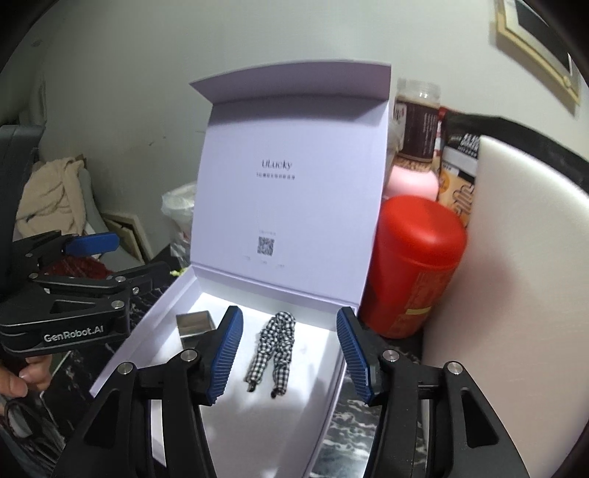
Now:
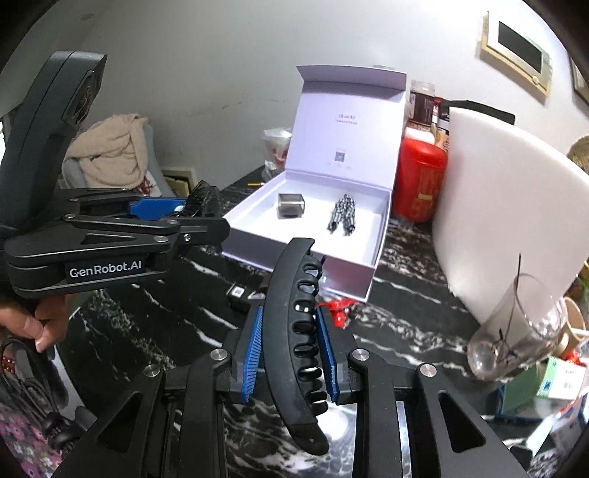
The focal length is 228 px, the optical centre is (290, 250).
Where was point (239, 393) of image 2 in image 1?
on the gripper
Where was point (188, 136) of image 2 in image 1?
[124, 178]
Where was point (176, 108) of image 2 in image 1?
[109, 145]
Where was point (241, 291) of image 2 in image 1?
out of view
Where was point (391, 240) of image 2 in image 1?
[351, 391]
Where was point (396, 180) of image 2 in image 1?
[369, 278]
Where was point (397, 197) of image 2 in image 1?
[369, 304]
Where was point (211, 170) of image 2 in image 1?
[151, 218]
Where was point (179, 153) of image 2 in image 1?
[120, 197]
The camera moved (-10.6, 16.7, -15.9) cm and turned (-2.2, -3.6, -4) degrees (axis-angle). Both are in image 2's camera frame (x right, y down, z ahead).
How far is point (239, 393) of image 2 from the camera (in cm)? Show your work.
In image 1: it moves with the camera, so can't triangulate
Estimated depth ≈ 6.4 cm
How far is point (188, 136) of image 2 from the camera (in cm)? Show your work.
In image 1: (124, 178)
Lens distortion: too large to triangulate
Estimated depth ≈ 82.7 cm
